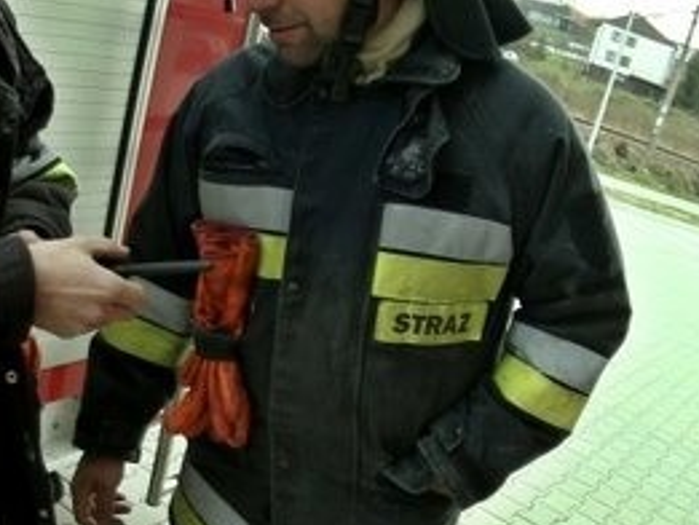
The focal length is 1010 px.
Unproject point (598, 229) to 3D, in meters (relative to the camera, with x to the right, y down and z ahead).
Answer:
(0.46, -0.06, 1.93)

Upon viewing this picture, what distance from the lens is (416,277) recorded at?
73.0 inches

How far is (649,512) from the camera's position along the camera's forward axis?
559cm

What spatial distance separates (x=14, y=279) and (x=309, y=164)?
60 centimetres

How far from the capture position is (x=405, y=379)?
193 cm

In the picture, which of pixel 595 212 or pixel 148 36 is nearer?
pixel 595 212

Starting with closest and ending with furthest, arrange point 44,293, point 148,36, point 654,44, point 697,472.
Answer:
point 44,293
point 148,36
point 697,472
point 654,44

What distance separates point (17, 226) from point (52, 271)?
57cm

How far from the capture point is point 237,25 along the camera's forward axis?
358 cm

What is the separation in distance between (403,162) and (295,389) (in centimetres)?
48

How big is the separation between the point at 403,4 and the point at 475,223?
1.39 ft

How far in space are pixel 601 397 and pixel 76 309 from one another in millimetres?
6374

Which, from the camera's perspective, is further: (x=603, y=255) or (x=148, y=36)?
(x=148, y=36)

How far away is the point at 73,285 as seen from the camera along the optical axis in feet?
5.23

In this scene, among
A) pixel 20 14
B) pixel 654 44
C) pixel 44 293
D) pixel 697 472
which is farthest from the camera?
pixel 654 44

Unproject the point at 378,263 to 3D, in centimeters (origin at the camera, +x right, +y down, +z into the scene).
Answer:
(5, 1, 185)

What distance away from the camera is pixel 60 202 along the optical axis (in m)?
2.24

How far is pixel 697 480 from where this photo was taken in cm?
628

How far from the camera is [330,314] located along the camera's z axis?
6.17 ft

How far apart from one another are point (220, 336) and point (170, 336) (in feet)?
0.70

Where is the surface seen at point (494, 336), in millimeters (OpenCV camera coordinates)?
(291, 154, 2064)

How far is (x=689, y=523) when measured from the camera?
5590mm
